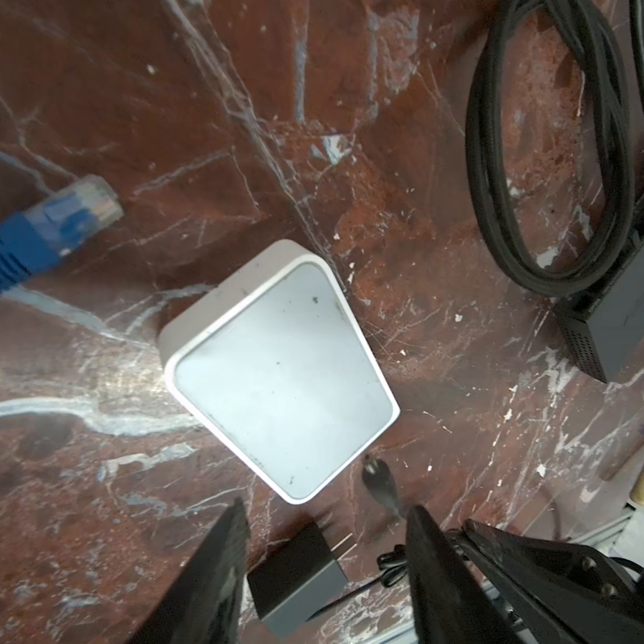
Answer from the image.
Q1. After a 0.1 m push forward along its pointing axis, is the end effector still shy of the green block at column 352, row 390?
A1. not found

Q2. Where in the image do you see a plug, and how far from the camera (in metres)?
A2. column 379, row 482, 0.243 m

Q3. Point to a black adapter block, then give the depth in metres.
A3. column 294, row 580, 0.200 m

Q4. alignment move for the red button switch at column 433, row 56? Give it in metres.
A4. no red button switch visible

